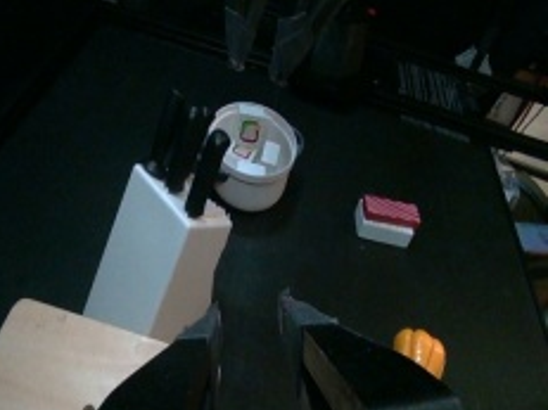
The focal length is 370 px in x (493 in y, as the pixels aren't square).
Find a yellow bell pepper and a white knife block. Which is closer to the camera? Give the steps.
Yellow bell pepper: at (425, 349), depth ≈ 36.4 cm
White knife block: at (157, 268), depth ≈ 29.2 cm
Comparison: 29.2 < 36.4
Answer: white knife block
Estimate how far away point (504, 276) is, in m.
0.499
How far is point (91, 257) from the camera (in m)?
0.410
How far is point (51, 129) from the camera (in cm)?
49.8
